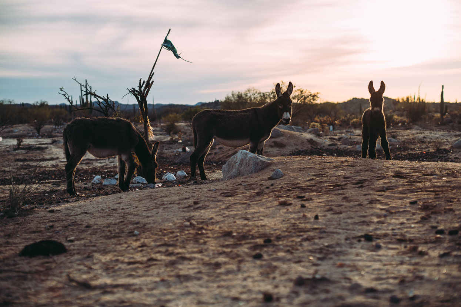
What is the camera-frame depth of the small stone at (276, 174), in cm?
660.2
